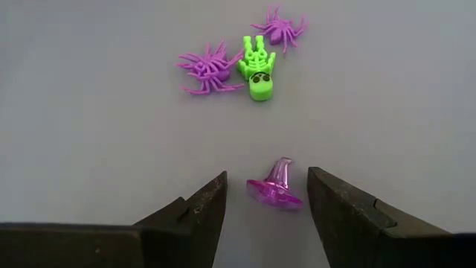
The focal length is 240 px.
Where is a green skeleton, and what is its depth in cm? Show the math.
Position in the image: (255, 69)
Edges: (238, 66), (272, 69)
Apparent size = sqrt((272 - 238)^2 + (69 - 66)^2) = 34 px
Real size ≈ 1.7 cm
Distance from the camera = focal length * real size / apparent size = 240 * 1.7 / 34 = 12.0 cm
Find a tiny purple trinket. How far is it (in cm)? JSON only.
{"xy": [268, 190], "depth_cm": 10.2}
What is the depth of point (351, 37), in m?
0.137
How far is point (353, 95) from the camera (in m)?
0.124
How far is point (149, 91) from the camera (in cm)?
12.3
